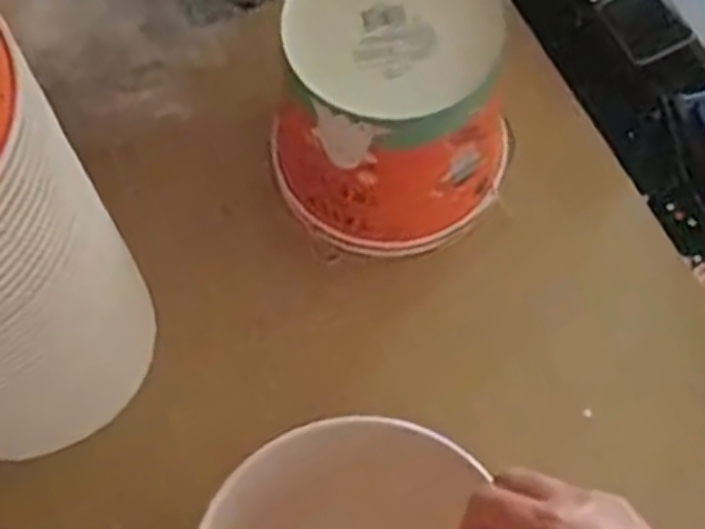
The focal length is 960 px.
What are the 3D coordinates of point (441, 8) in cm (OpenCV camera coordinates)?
(5.3, -15.4, 57.6)

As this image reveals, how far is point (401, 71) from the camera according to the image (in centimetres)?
55.4

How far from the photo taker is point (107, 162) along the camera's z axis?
2.123 feet

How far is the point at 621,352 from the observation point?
0.622 m

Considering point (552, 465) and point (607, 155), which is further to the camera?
point (607, 155)

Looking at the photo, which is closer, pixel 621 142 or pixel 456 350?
pixel 456 350

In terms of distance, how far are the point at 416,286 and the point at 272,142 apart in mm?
141

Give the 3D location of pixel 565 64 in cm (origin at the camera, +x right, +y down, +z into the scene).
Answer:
(16.0, -15.1, 71.9)

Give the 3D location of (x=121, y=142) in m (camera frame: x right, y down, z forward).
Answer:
(-0.156, -0.082, 0.653)

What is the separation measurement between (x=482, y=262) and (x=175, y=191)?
0.214m

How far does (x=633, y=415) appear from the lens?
607 mm

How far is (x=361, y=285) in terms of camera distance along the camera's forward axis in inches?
25.45

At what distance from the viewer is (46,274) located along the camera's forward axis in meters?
0.508

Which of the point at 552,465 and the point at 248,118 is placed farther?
the point at 248,118

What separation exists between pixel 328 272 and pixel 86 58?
213mm

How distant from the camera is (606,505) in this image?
0.408m

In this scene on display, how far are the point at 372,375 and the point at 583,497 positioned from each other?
243 millimetres

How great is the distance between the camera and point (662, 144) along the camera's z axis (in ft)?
2.245

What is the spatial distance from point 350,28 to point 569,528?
1.037 ft

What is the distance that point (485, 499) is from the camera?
420 millimetres

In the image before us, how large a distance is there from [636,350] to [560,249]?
8.4 cm
